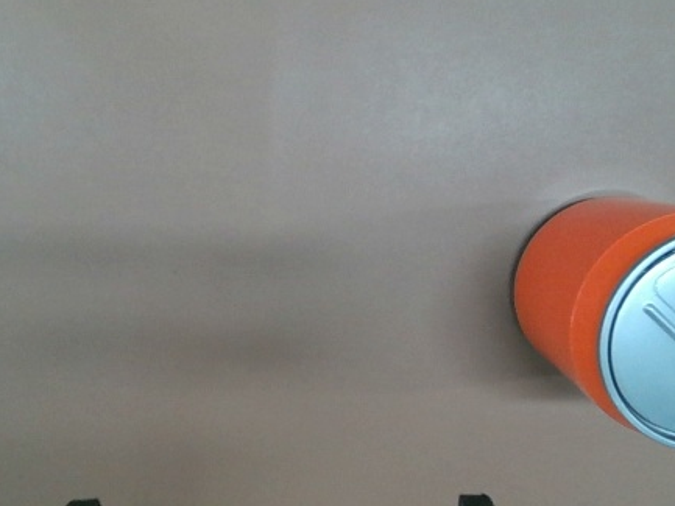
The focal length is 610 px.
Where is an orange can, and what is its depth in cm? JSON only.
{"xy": [672, 310], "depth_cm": 41.5}
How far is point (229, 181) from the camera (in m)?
0.617
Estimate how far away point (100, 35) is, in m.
0.594
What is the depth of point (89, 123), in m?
0.613
